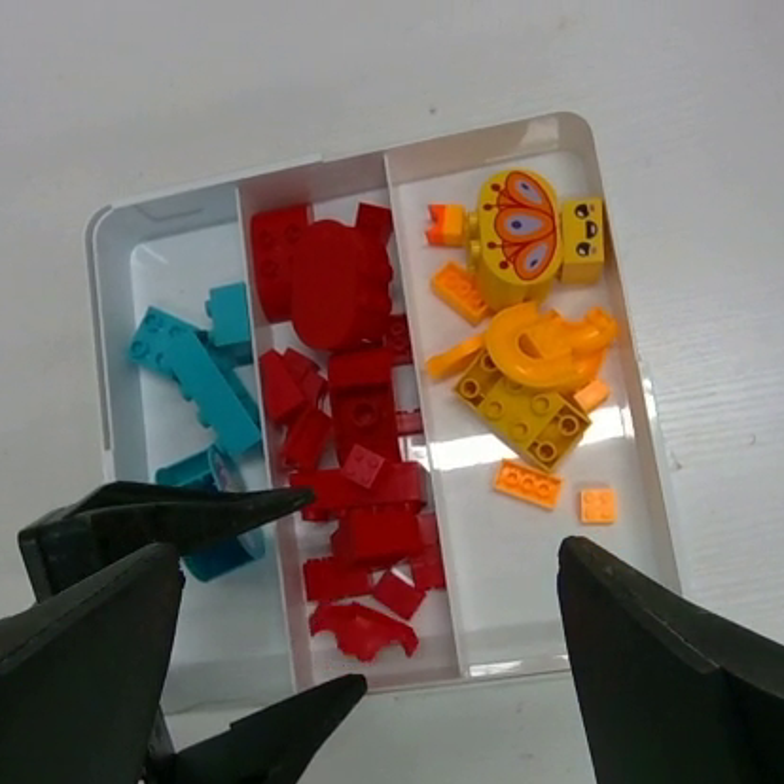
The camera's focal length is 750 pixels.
Quick one: lateral offset from the jaws to the small red lego at (362, 629) in centimetres?
Answer:
Just about 1.0 cm left.
For the next grasp on the white tray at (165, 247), shift left or shift right?
Answer:
Left!
Camera distance of the white tray in centimetres?
Answer:
It's roughly 42.4 cm from the lens.
